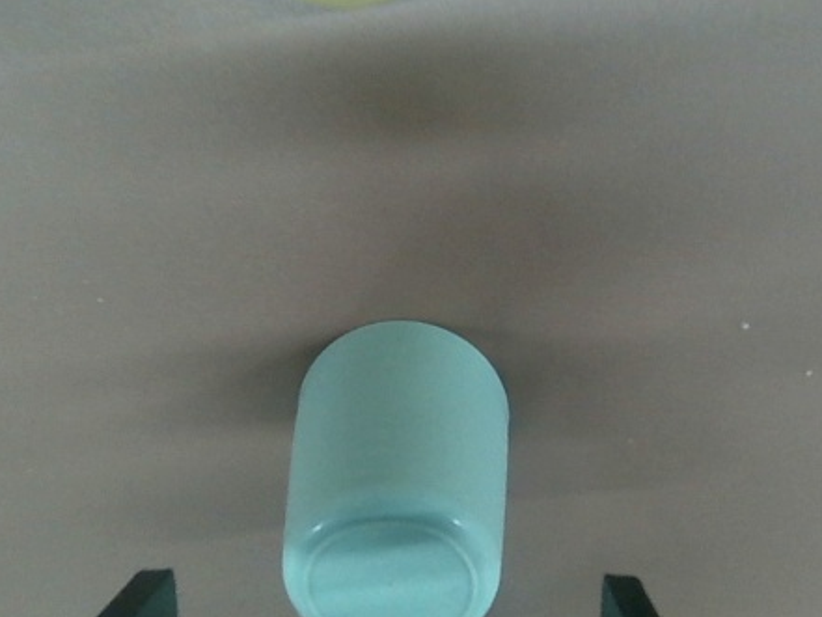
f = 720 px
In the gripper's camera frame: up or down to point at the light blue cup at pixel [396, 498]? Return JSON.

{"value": "up"}

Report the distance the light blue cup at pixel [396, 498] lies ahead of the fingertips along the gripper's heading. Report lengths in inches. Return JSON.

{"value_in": 0.6}

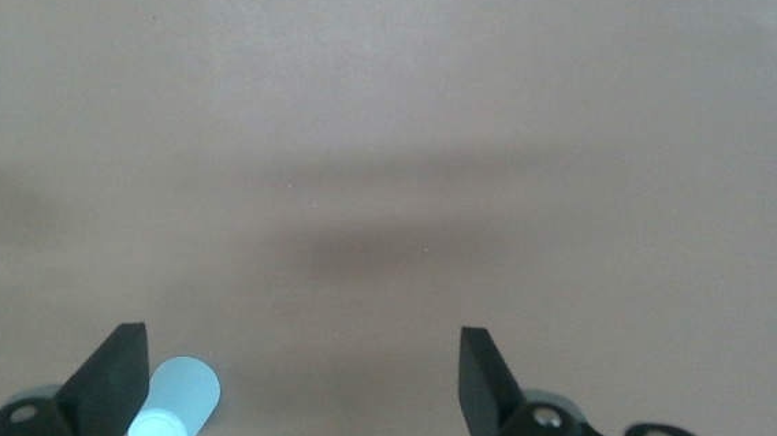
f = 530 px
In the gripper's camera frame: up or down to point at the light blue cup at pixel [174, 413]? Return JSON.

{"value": "down"}

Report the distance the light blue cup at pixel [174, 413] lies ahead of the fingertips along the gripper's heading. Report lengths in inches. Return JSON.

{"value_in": 11.8}

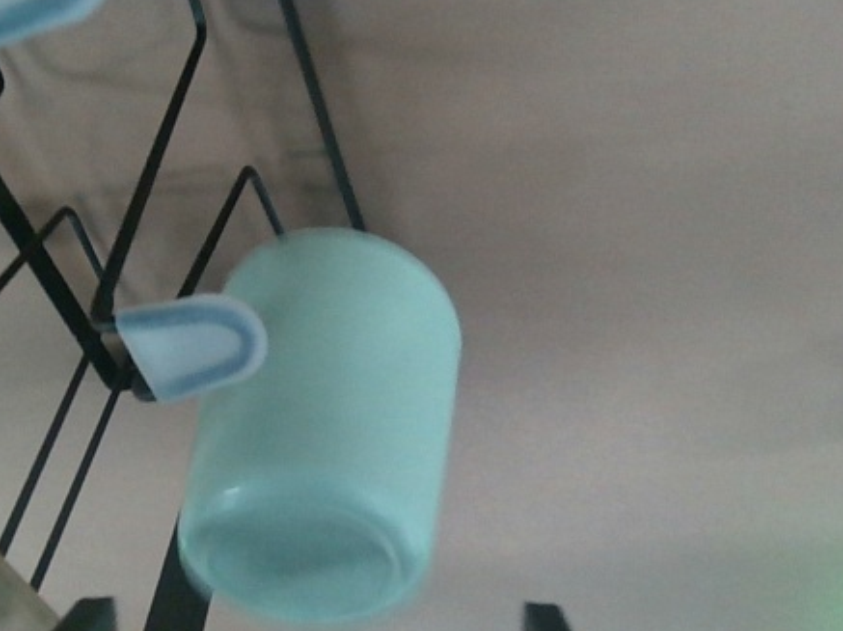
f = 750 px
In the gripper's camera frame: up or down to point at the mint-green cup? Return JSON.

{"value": "up"}

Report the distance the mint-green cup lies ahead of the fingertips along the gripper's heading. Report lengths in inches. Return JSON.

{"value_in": 0.4}

